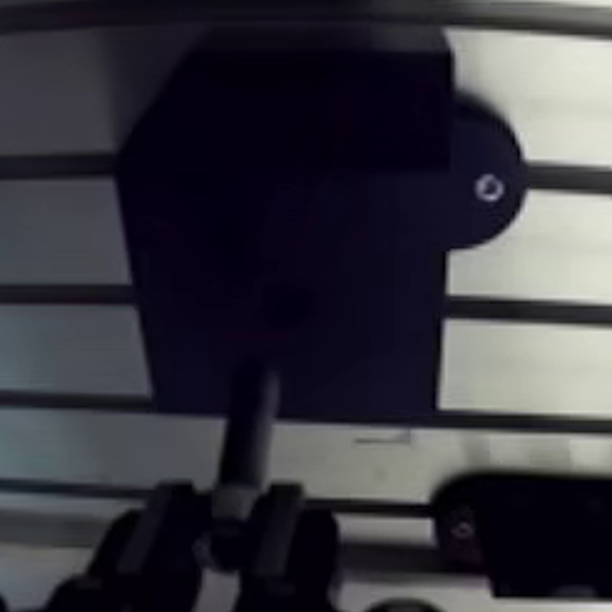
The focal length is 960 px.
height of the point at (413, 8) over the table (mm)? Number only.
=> 0
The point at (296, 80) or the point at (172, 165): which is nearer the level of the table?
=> point at (296, 80)
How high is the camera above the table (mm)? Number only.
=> 246
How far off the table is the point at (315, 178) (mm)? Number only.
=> 69
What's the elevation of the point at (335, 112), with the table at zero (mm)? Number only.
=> 40
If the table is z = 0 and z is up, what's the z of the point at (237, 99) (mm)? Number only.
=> 34
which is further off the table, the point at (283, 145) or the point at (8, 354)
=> point at (283, 145)
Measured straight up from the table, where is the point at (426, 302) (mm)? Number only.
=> 70
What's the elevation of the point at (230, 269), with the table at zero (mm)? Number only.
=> 70
